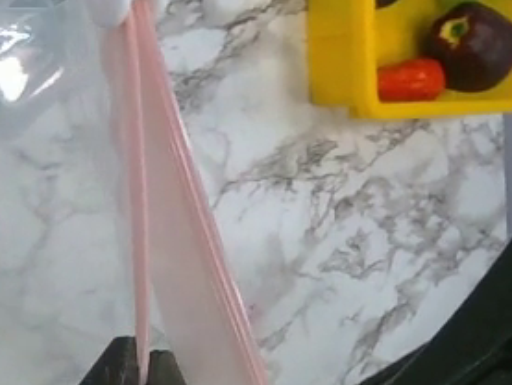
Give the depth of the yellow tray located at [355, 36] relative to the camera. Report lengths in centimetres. 49.6 centimetres.
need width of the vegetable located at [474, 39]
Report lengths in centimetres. 6.6 centimetres.
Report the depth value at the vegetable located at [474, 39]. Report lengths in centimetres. 59.0 centimetres.
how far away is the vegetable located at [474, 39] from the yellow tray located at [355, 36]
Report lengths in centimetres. 15.6 centimetres.
